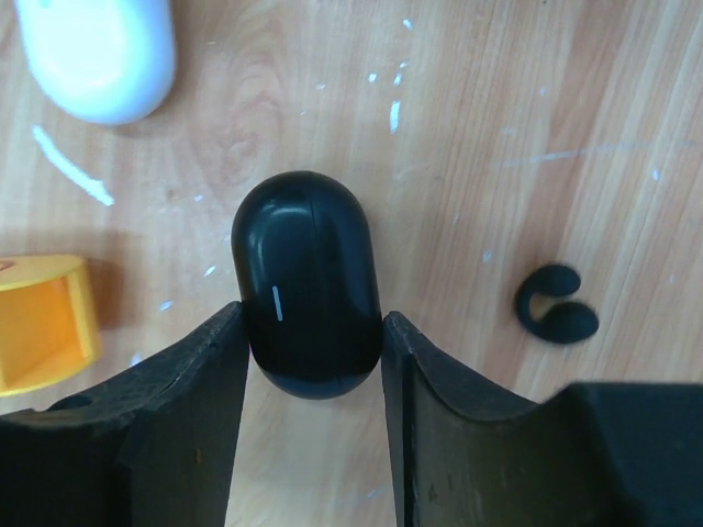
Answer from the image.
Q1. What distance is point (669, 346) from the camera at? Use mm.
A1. 164 millimeters

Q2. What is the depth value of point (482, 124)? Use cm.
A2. 14.6 centimeters

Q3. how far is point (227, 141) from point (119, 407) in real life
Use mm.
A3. 97 millimeters

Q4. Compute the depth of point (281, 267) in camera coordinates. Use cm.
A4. 12.5 centimeters

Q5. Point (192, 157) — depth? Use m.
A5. 0.149 meters

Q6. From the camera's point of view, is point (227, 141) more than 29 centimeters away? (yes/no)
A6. No

